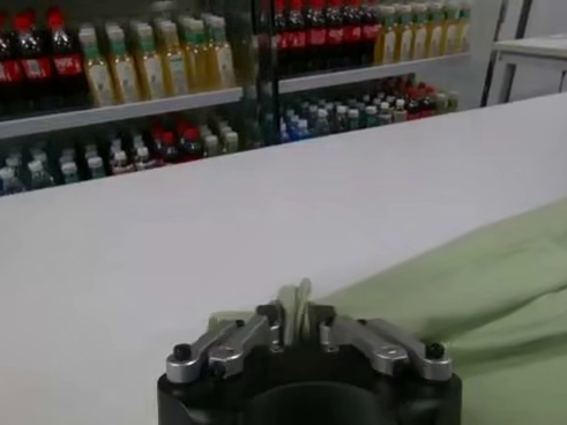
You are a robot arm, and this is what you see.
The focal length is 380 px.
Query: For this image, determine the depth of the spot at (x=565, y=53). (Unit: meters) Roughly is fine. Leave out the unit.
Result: 1.19
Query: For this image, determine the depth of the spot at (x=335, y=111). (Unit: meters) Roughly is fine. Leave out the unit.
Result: 1.44
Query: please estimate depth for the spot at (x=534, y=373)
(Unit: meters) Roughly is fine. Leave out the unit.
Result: 0.23
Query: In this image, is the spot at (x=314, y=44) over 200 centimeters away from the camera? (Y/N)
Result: N
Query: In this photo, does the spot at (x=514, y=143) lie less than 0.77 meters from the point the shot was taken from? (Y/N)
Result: Y
